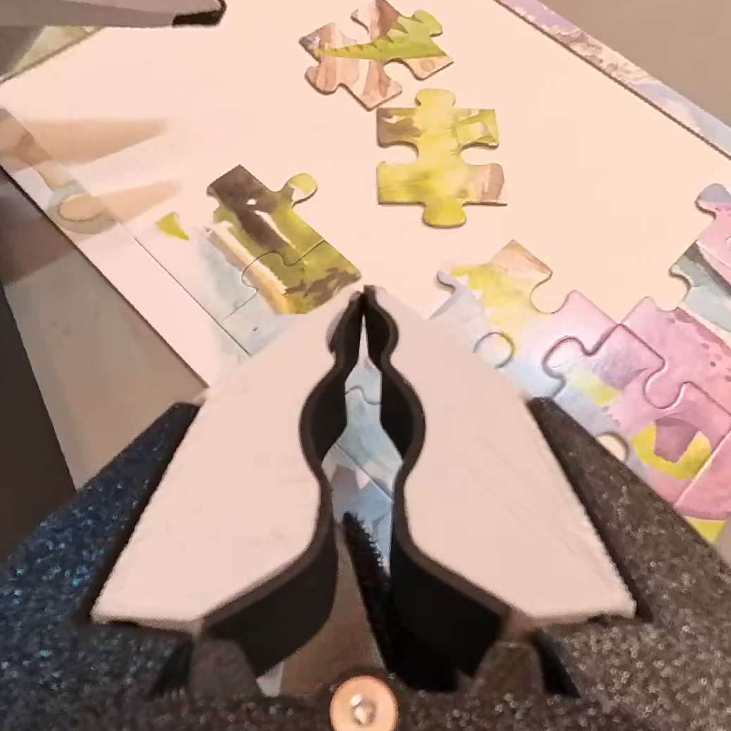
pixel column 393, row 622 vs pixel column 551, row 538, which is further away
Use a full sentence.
Between pixel column 393, row 622 and pixel column 551, row 538, the greater distance from the camera belongs to pixel column 393, row 622.
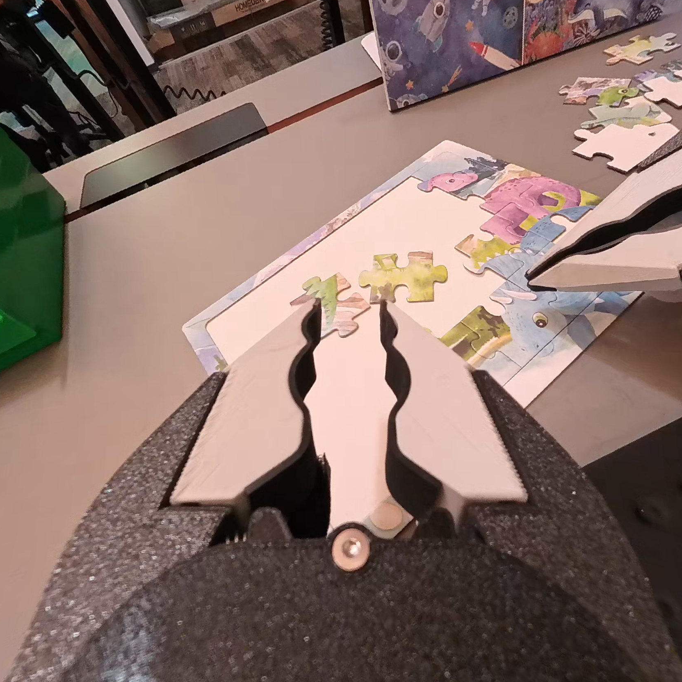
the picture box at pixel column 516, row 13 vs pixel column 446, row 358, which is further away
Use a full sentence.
Between the picture box at pixel column 516, row 13 and pixel column 446, row 358, the greater distance from the camera belongs to the picture box at pixel column 516, row 13.
